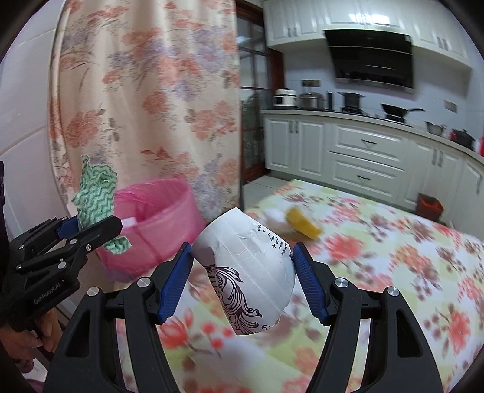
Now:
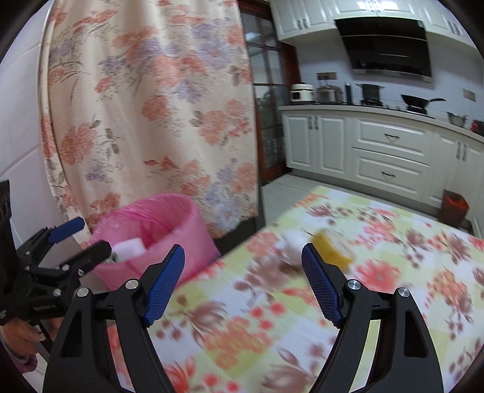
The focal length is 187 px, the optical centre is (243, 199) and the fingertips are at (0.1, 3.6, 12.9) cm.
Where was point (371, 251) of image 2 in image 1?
[338, 228]
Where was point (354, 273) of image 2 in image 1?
[323, 242]
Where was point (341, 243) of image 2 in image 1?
[312, 217]
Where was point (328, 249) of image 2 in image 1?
[300, 219]
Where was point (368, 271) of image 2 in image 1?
[335, 241]
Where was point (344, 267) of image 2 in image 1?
[315, 238]
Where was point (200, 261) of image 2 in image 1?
[189, 238]
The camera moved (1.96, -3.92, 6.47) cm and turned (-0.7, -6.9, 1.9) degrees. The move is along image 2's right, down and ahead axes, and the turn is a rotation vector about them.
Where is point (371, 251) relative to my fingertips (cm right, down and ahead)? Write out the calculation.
In image 1: (338, 228)
Lens distortion: too large to triangulate
Depth by eye ≈ 24.5 cm
Right of the camera ≈ 20.9 cm
Down from the camera ≈ 8.5 cm
From the fingertips = (right, down, depth) - fingertips = (20.9, 8.5, 24.5) - (0.1, 3.6, 12.9) = (20.8, 4.9, 11.6) cm
Would the fingertips close on that exact spot? no
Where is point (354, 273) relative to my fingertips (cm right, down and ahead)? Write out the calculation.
In image 1: (323, 242)
Lens distortion: too large to triangulate
Depth by eye ≈ 22.0 cm
Right of the camera ≈ 16.1 cm
Down from the camera ≈ 10.7 cm
From the fingertips = (right, down, depth) - fingertips = (16.1, 10.7, 22.0) - (0.1, 3.6, 12.9) = (16.0, 7.1, 9.1) cm
Would the fingertips close on that exact spot? no
